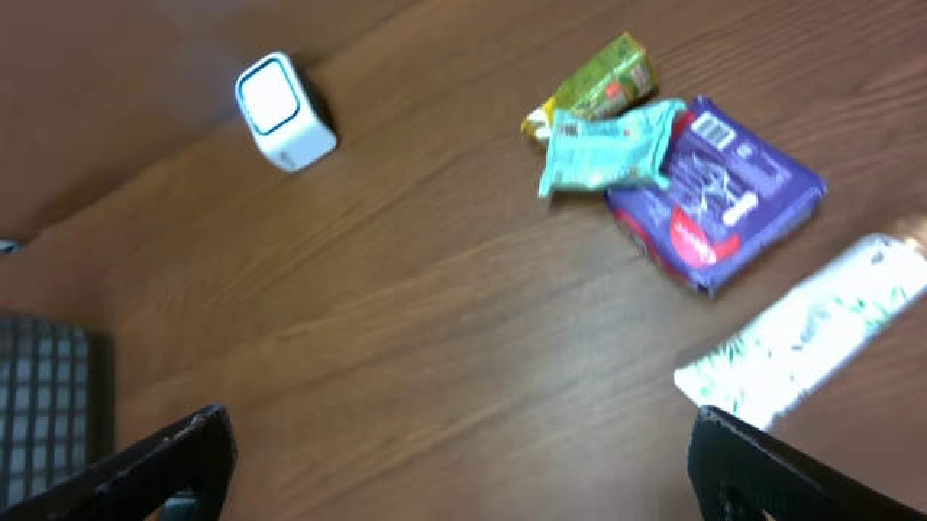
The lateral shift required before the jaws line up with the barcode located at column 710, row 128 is 21.0 centimetres right.
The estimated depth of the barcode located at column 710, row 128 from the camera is 39.6 centimetres.
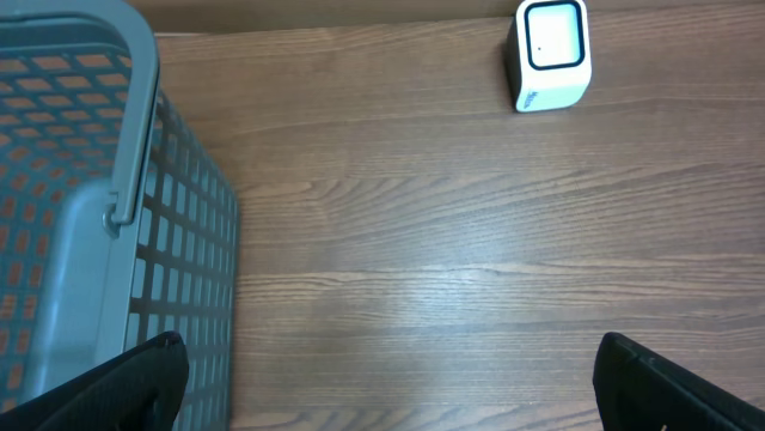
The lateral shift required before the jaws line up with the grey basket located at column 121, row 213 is 15.5 centimetres left.
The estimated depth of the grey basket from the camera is 22.7 centimetres.
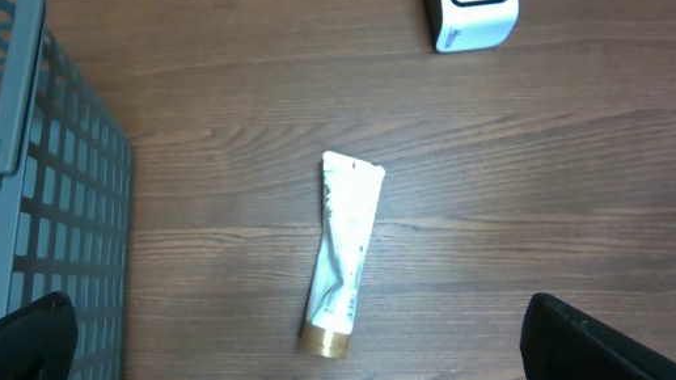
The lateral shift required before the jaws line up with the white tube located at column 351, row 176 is 6.6 centimetres right.
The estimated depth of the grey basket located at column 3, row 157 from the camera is 22.7 centimetres.
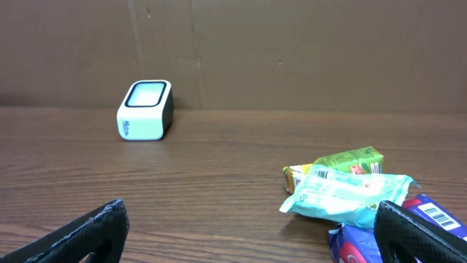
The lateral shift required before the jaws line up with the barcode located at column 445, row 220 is 19.2 centimetres right.
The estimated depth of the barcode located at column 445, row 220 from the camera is 24.9 centimetres.
